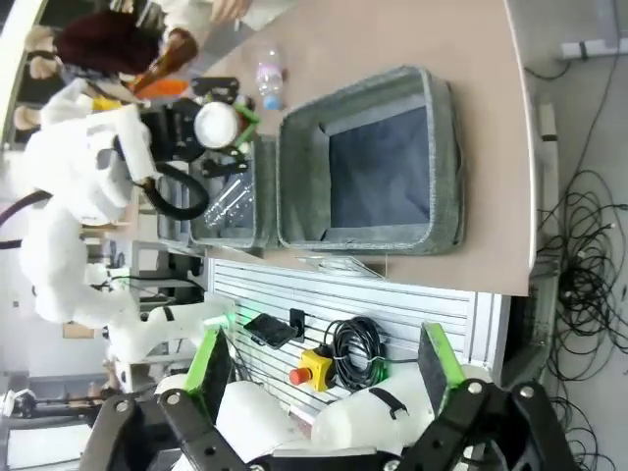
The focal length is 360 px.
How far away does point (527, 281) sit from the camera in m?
0.358

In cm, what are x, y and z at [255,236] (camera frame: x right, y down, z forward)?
(-10.8, -1.2, 64.1)

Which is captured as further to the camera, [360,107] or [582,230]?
[582,230]

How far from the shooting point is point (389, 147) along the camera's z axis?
50.7cm

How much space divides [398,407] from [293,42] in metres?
0.723

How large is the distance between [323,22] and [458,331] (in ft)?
2.060

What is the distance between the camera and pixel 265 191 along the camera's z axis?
0.642 meters

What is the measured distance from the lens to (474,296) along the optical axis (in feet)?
1.784

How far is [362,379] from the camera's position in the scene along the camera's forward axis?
67.9 centimetres

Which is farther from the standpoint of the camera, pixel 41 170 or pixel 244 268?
pixel 244 268

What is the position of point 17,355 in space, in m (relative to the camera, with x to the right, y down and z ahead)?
(-4.546, 1.715, 3.867)

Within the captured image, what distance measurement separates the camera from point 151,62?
177.8 cm

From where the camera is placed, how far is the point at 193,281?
8.328ft

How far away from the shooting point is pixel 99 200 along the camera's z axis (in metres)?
0.407

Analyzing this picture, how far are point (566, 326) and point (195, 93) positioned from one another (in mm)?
1253

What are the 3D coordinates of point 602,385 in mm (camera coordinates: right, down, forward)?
(989, 487, 862)

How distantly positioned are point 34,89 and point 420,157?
206.97 inches

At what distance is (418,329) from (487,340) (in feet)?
0.444

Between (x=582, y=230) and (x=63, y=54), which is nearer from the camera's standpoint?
(x=582, y=230)

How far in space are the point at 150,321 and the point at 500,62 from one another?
1069 millimetres

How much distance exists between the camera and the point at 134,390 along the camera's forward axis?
2134 millimetres

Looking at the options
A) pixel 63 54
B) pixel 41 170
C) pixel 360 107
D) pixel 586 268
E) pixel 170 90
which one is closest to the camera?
pixel 41 170

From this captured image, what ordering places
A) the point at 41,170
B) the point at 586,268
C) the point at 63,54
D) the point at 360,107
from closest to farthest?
the point at 41,170, the point at 360,107, the point at 586,268, the point at 63,54
